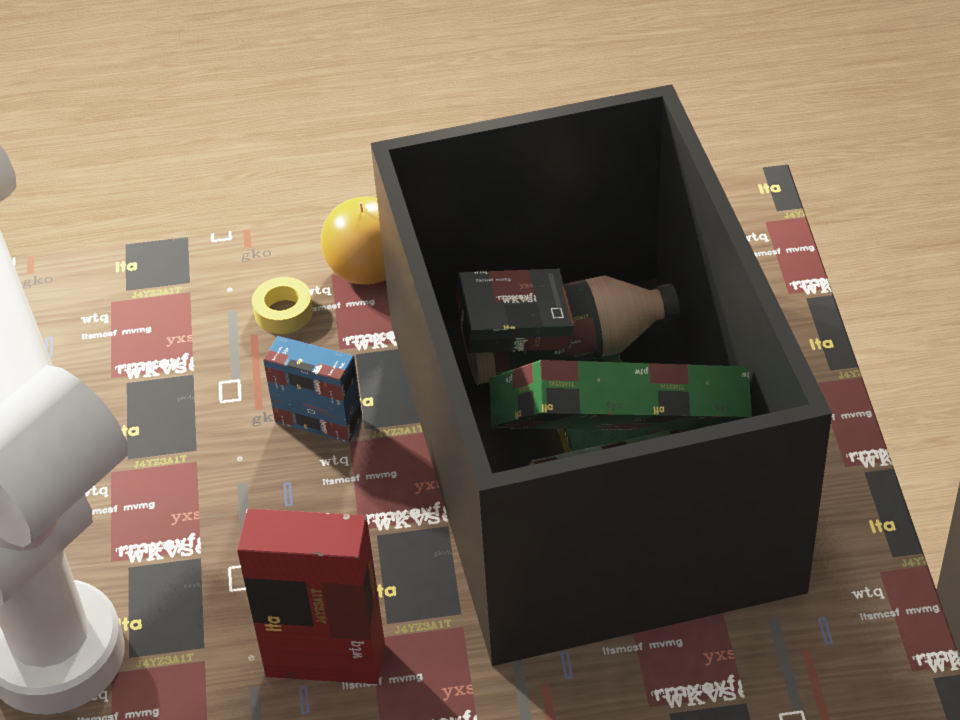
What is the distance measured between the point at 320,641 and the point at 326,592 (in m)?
0.07

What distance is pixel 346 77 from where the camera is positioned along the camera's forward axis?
3.40 m

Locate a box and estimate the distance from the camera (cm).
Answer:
[313, 595], 145.3 cm

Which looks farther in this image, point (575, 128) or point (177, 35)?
point (177, 35)

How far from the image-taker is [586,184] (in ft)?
5.60

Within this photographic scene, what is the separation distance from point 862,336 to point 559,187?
1340 mm

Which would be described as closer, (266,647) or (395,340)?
(266,647)

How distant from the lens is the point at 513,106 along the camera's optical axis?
3326 millimetres

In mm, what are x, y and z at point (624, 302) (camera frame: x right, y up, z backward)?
(121, 48, -1660)

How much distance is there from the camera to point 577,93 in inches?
131.54

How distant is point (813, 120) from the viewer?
3.27 m

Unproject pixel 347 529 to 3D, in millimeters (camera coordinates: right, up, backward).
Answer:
(-96, -123, -1429)

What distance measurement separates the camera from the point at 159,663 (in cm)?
155.7

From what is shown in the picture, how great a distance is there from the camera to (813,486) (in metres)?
1.47

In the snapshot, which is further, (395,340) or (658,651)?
(395,340)

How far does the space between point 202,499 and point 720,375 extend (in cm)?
45.3

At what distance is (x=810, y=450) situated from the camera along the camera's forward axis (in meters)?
1.44

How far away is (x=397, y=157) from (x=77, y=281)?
38.9 cm
